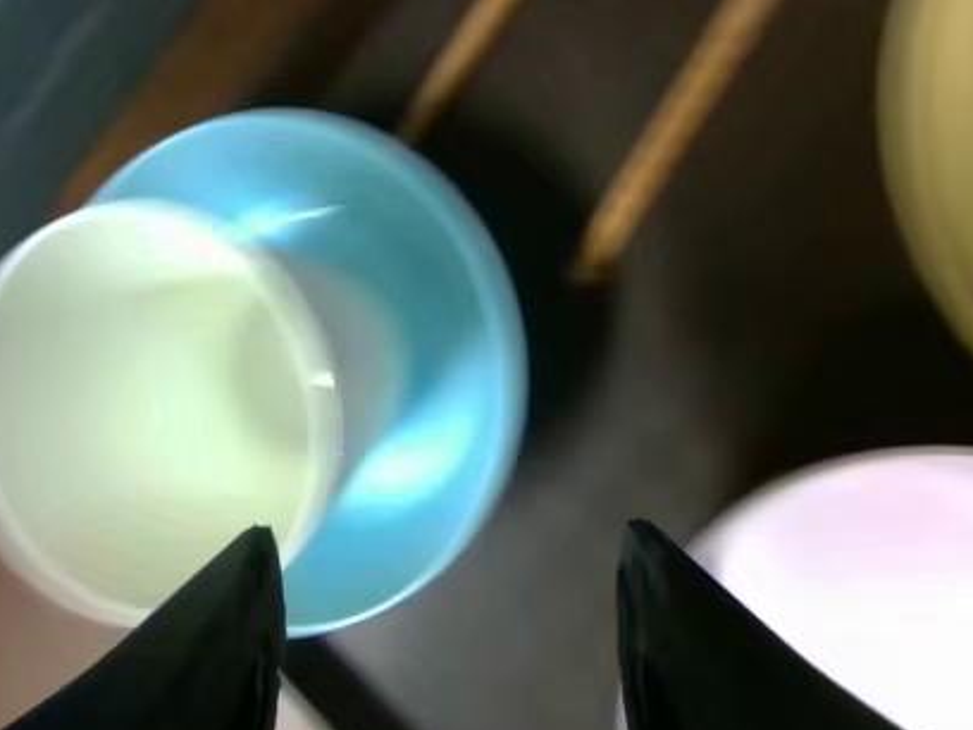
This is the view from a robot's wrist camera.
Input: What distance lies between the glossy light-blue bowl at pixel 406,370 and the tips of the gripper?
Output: Estimated at 11.3 cm.
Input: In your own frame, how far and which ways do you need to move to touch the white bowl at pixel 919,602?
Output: It's 11.1 cm right, 6.3 cm down and 6.1 cm forward.
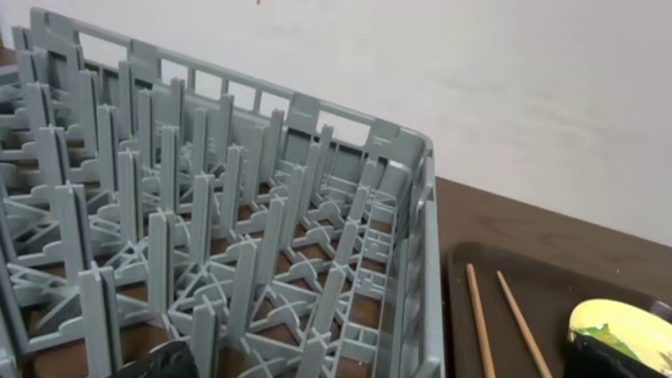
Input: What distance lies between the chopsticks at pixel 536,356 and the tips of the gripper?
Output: Estimated at 29.5 cm.
